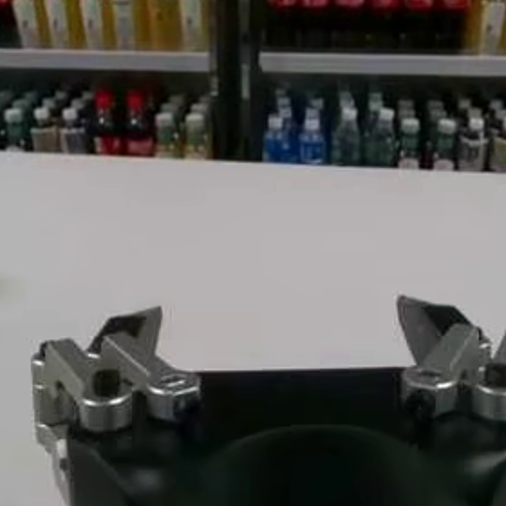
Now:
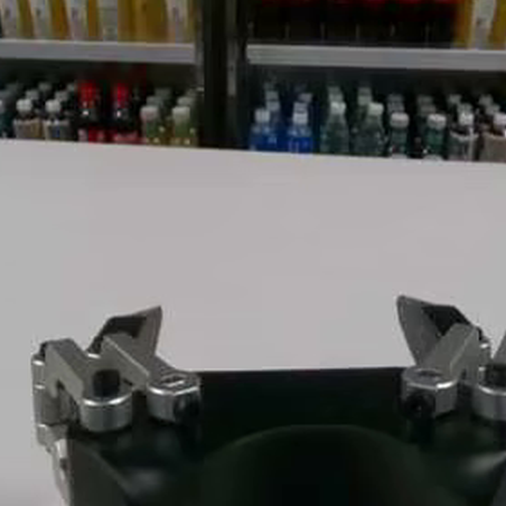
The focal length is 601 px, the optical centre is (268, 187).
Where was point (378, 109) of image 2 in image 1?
[389, 114]
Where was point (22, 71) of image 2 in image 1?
[39, 80]
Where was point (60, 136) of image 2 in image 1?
[77, 144]
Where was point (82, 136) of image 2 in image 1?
[98, 144]
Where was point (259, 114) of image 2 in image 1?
[272, 121]
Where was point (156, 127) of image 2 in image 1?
[170, 133]
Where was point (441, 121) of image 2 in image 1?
[452, 126]
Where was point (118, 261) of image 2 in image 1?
[146, 270]
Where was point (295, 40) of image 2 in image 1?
[307, 48]
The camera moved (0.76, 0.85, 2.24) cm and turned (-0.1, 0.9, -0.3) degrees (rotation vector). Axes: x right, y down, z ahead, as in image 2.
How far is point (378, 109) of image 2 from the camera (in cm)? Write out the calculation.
In image 1: (389, 114)
Lens distortion: small
With the camera's turn undone = (389, 114) rotated by (0.1, -0.9, 0.3) degrees = (380, 114)
Disparity in y = 114 - 109 = 5 px, too small to triangulate
Depth ~ 129.0 cm
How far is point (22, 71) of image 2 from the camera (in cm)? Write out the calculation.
In image 1: (39, 80)
Lens distortion: small
With the camera's turn undone = (39, 80) rotated by (0.1, -0.9, 0.3) degrees = (29, 77)
Disparity in x = 29 - 22 = 7 px, too small to triangulate
Depth ~ 155.1 cm
